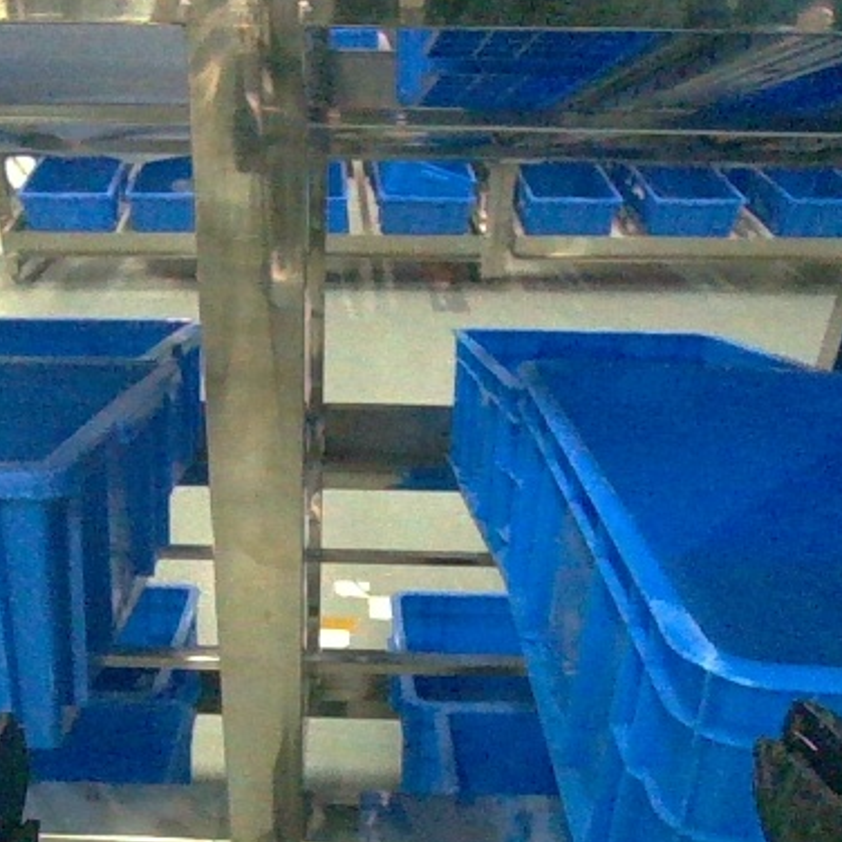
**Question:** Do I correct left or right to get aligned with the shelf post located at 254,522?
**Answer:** Pretty sure it's left.

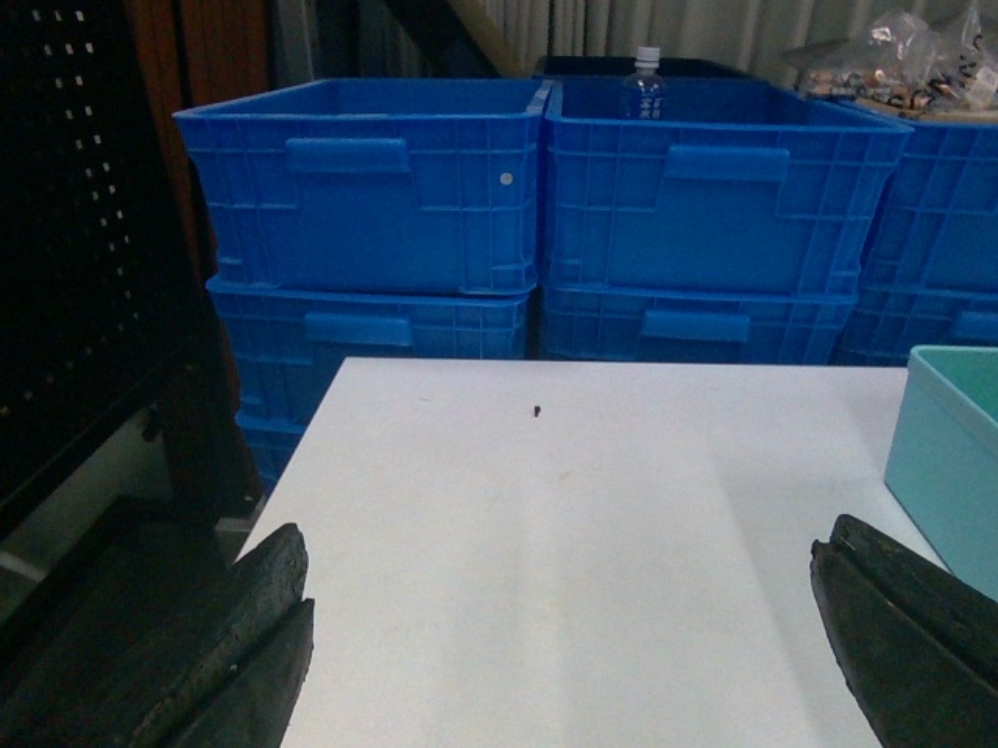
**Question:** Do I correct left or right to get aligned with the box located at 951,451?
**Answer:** Pretty sure it's right.

